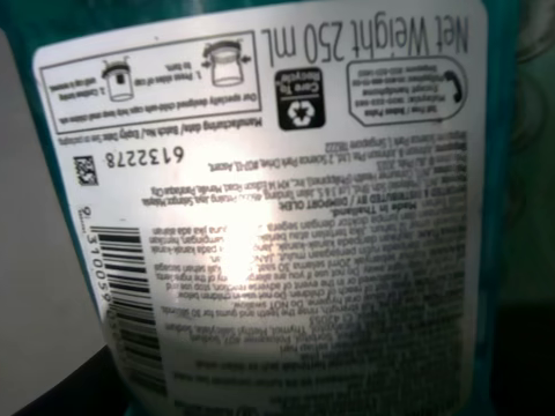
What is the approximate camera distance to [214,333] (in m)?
0.054

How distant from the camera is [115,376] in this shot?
0.066 meters

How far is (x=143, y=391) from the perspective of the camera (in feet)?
0.200

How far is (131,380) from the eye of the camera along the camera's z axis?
62mm

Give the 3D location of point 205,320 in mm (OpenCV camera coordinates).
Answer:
(-10, 16, 54)

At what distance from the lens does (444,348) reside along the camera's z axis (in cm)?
5.4

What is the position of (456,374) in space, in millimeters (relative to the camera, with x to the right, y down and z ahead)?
(27, 26, 55)

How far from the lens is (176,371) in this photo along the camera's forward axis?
58mm

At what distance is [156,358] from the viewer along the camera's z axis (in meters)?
0.058

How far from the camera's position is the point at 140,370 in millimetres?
60

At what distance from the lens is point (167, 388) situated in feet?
0.194
